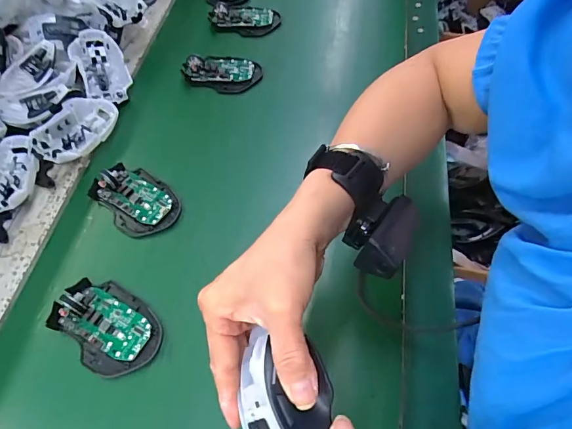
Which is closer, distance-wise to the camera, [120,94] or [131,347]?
[131,347]

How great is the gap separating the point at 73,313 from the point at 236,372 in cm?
22.6

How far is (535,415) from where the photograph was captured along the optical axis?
22.0 cm

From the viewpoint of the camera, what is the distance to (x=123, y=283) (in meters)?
0.42

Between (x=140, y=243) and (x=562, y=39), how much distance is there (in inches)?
16.24

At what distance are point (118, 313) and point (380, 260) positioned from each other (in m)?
0.27

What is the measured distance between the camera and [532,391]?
218 millimetres

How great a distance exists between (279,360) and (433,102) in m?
0.23

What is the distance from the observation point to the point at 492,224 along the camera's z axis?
2.131ft

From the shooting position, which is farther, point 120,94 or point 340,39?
point 340,39

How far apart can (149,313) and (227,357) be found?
0.18m

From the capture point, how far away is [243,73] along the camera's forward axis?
1.904 feet

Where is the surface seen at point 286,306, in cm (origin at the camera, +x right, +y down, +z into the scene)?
(0.1, 5.2, 22.6)

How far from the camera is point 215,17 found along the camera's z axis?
64.4 cm

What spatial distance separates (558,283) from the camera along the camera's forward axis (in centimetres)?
20.8

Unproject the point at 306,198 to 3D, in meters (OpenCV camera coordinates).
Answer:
(0.014, -0.011, 0.269)

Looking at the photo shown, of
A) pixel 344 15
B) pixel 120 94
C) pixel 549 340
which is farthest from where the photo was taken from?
pixel 344 15

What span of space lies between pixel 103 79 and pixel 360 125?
434 millimetres

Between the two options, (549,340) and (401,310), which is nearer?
(549,340)

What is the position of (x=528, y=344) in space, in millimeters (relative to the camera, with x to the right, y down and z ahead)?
(133, 71, 218)

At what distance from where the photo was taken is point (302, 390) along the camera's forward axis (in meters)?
0.22

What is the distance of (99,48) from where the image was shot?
0.58m

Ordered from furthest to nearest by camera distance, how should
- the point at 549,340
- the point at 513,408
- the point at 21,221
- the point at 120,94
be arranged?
the point at 120,94, the point at 21,221, the point at 513,408, the point at 549,340
